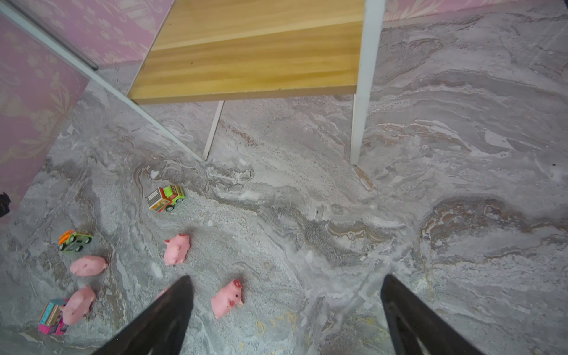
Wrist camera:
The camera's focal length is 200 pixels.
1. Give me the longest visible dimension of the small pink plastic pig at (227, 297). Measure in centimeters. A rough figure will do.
4 cm
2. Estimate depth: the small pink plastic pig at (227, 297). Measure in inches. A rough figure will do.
11 in
